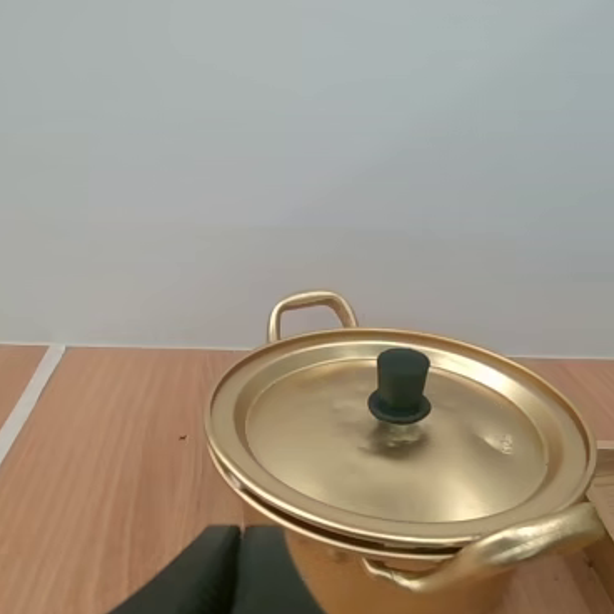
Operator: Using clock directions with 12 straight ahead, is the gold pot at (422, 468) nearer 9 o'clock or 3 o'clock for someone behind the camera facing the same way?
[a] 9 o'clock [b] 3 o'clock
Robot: [b]
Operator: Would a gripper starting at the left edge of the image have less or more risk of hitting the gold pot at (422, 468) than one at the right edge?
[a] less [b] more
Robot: [a]
